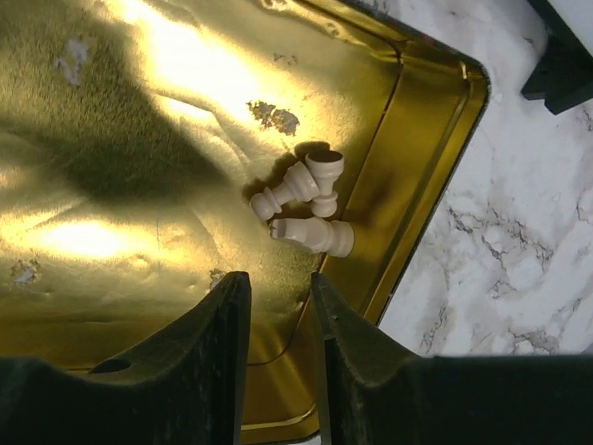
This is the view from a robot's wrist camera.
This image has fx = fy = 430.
<question>Need to know the nearer one: the spot at pixel [396, 311] or the spot at pixel [222, 233].</question>
<answer>The spot at pixel [222, 233].</answer>
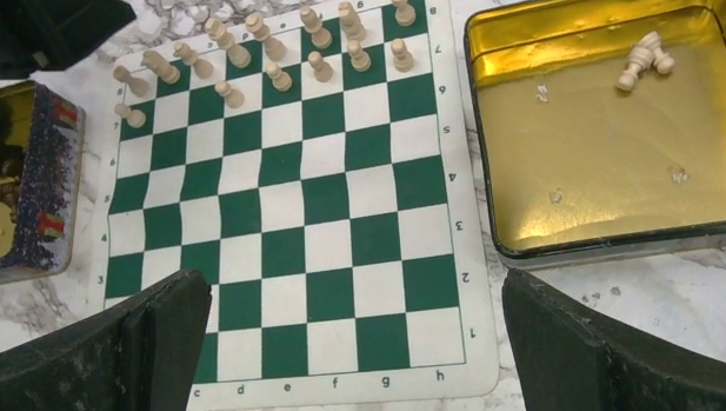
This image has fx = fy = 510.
<question>Need to know the nearer one: the spot at pixel [650, 59] or the spot at pixel [287, 187].</question>
<answer>The spot at pixel [650, 59].</answer>
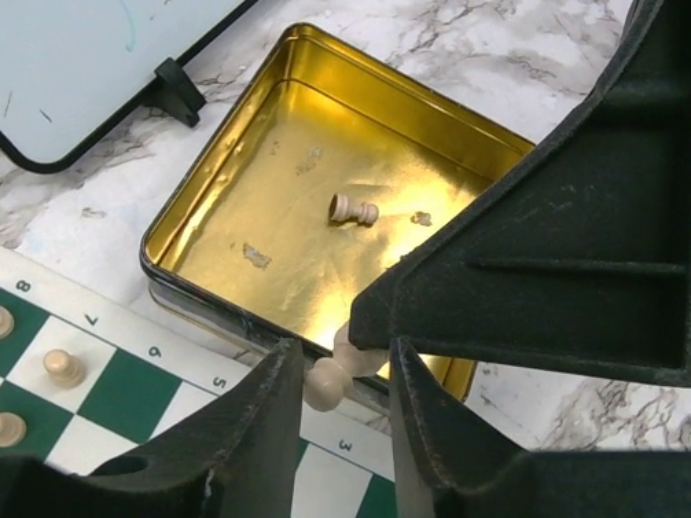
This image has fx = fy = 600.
<question>Need to know the nearer one: the spot at pixel [606, 30] or the spot at pixel [524, 194].</question>
<answer>The spot at pixel [524, 194].</answer>
